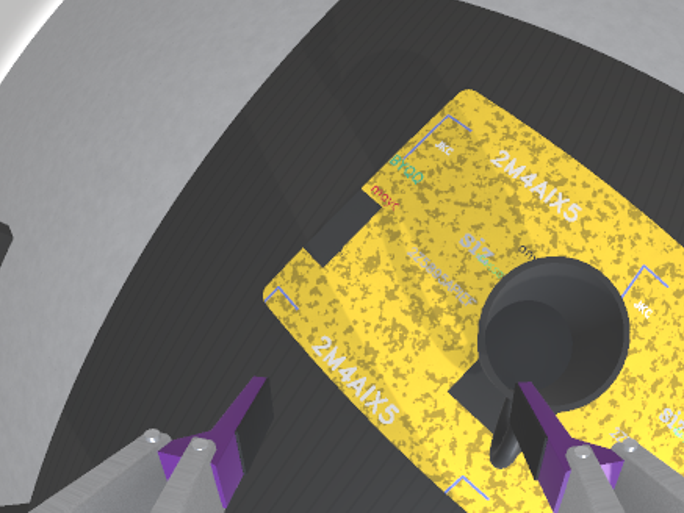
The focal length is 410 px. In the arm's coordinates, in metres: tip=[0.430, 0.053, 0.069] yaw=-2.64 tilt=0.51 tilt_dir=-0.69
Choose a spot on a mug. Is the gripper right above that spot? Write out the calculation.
Mug: at (551, 338)
Going straight down, the gripper lands at: (432, 387)
Gap right in the image ~ 0.078 m
Gap up in the image ~ 0.030 m
Image right, in the arm's axes = (cos(yaw), sin(yaw)) = (cos(-2.64), sin(-2.64)) = (-0.877, -0.481)
Image up, in the arm's axes = (-sin(yaw), cos(yaw)) = (0.481, -0.877)
Move = gap right * image right + gap up * image up = 0.078 * (-0.877, -0.481) + 0.030 * (0.481, -0.877) = (-0.054, -0.064) m
New position = tip + move = (0.430, 0.053) + (-0.054, -0.064) = (0.376, -0.011) m
Length of the move = sqrt((-0.054)**2 + (-0.064)**2) = 0.084 m
Lined up (within 0.02 m)? 0.084 >= 0.02, so no
